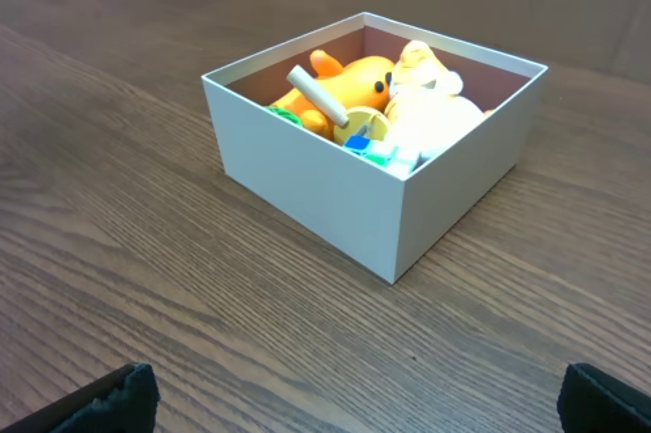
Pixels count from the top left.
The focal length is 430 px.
Distance between end-effector fingertips and the duck plush near (432, 115), in meters? Roughly is fine. Just the number. 0.27
Based on the wrist camera, what up or down move of the end effector aligns it with the orange toy, in meters? Roughly is fine. Just the number. Count up as positive. 0.04
